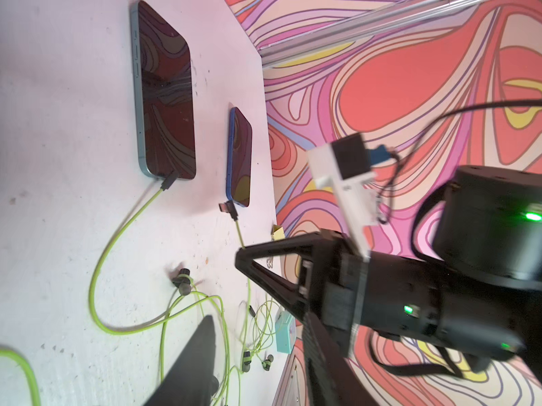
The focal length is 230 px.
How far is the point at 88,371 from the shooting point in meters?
0.14

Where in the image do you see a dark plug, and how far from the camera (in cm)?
(170, 180), 20.5 cm

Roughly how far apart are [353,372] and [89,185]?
176 millimetres

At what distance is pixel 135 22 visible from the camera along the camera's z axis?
18.7 cm

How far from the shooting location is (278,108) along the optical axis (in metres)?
0.61

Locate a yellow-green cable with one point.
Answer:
[110,245]

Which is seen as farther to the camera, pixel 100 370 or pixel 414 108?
pixel 414 108

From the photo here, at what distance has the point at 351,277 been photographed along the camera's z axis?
0.555 feet

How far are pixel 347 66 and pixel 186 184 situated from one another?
50.8 centimetres

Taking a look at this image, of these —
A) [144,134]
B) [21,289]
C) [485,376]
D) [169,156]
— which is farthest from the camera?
[485,376]

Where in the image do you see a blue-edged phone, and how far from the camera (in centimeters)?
[241,158], 37.5 centimeters

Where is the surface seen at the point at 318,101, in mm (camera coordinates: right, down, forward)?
(120, -242, 582)

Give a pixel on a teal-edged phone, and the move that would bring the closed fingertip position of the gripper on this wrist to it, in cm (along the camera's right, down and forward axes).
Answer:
[165,91], offset (-9.7, -15.0, 11.7)

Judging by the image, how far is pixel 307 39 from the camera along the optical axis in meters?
0.56

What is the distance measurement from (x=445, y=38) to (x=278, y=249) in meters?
0.59

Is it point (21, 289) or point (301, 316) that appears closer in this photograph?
point (21, 289)

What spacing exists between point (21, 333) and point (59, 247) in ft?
0.14

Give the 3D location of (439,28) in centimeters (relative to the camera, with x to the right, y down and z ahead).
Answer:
(35.9, -35.0, 50.2)

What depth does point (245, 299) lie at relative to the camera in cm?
36.8

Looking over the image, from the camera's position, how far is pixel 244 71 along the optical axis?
17.08 inches

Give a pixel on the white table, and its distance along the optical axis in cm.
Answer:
[48,211], 12.4 cm

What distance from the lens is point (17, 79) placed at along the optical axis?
11.4cm
